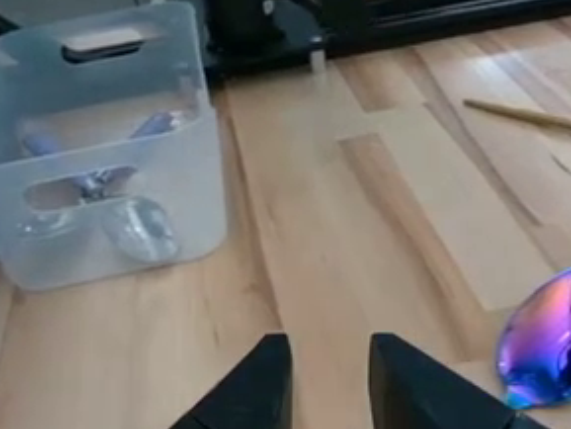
<question>Check whether the surface at <109, 366> lies at a greater depth than the surface at <141, 12>. Answer yes or no.</question>
<answer>No.</answer>
<question>Compute the norm of the vector from the surface at <328, 161> to the surface at <522, 283>. Round it. Spell it out.</question>
<answer>Sixteen centimetres.</answer>
<question>What distance is there between the surface at <512, 295> and the surface at <342, 335>? Round it. Spell it out.</question>
<answer>Eight centimetres.</answer>
<question>Do you think the surface at <512, 295> or the surface at <328, 161> is closer to the camera?</question>
<answer>The surface at <512, 295>.</answer>
<question>From the viewpoint of this shot, is the surface at <342, 335> under 39 centimetres away? Answer yes or no.</question>
<answer>Yes.</answer>
